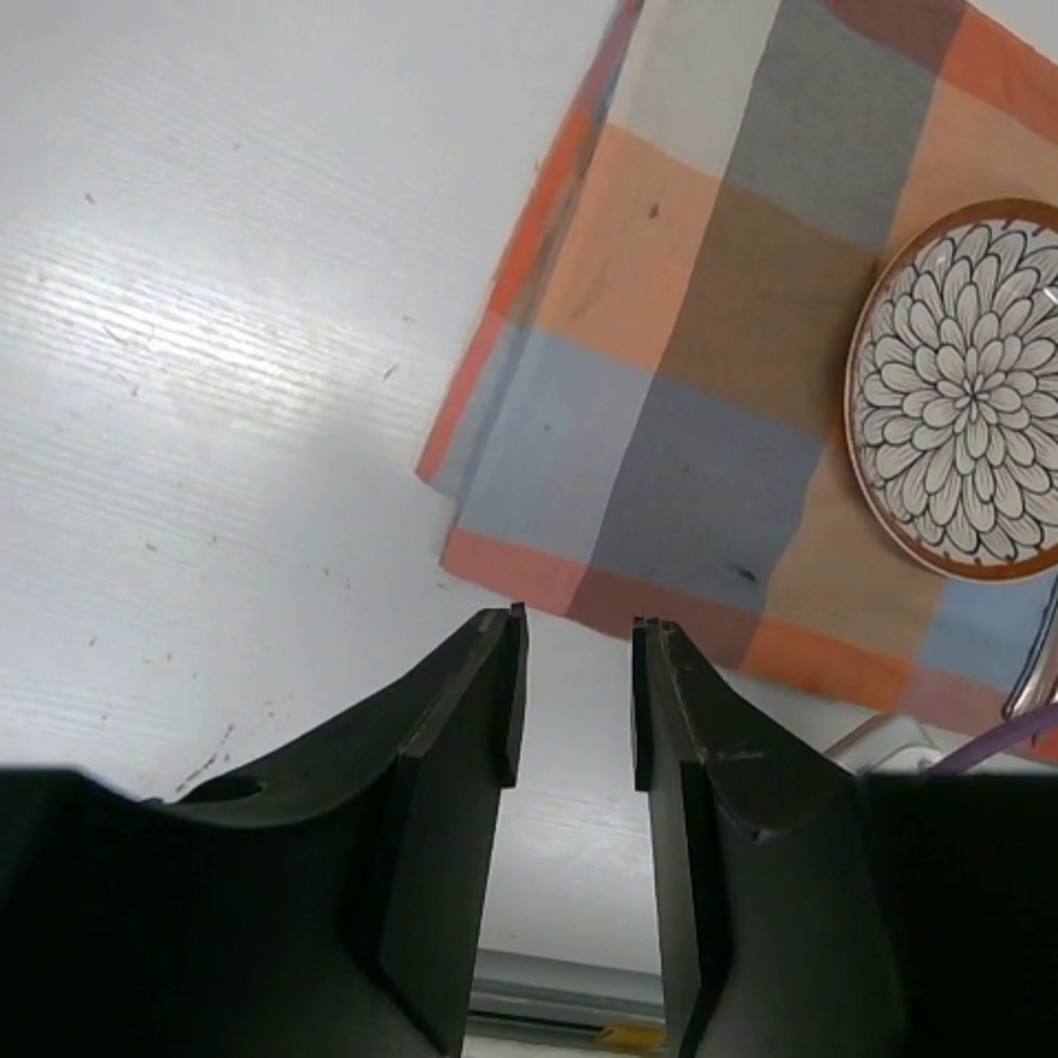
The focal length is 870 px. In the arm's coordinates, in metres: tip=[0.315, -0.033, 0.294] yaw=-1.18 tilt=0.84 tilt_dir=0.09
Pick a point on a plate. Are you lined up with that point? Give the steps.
Plate: pixel (1001, 364)
Where the gripper would land, going straight down: (414, 517)
Gap right in the image ≈ 0.330 m
Gap up in the image ≈ 0.085 m
Image right, in the arm's axes = (cos(yaw), sin(yaw)) = (cos(-1.18), sin(-1.18)) = (0.381, -0.925)
Image up, in the arm's axes = (-sin(yaw), cos(yaw)) = (0.925, 0.381)
Move = gap right × image right + gap up × image up = 0.330 × (0.381, -0.925) + 0.085 × (0.925, 0.381) = (0.204, -0.273) m
Goal = tip + move = (0.315, -0.033) + (0.204, -0.273) = (0.519, -0.306) m
Distance to move = √(0.204² + (-0.273)²) = 0.341 m
Lined up (within 0.02 m)? 0.341 ≥ 0.02, so no
